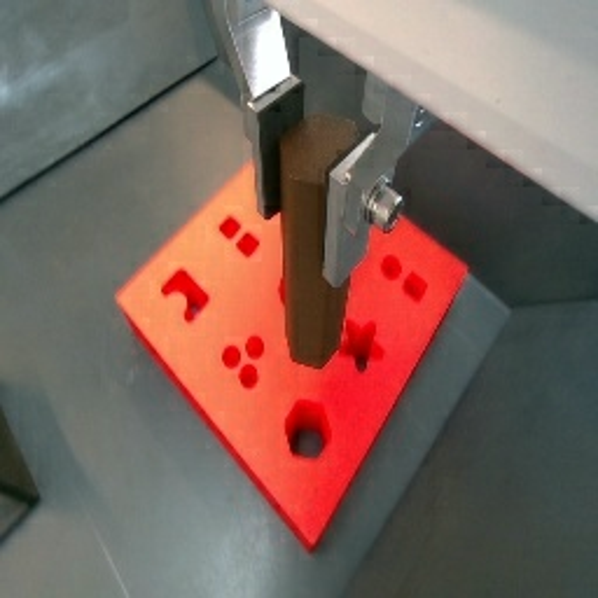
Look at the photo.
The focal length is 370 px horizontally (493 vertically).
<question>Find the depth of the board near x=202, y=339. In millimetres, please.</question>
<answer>That's 308 mm.</answer>
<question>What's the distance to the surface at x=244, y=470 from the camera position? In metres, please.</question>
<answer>Depth: 0.307 m.</answer>
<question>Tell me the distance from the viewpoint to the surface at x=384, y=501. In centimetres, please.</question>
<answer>The surface at x=384, y=501 sits about 30.1 cm away.</answer>
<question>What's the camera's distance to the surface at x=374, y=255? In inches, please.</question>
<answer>Somewhere near 13.6 in.</answer>
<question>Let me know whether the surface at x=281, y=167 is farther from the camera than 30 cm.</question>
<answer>No</answer>
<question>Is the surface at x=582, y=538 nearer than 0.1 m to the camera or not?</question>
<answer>No</answer>
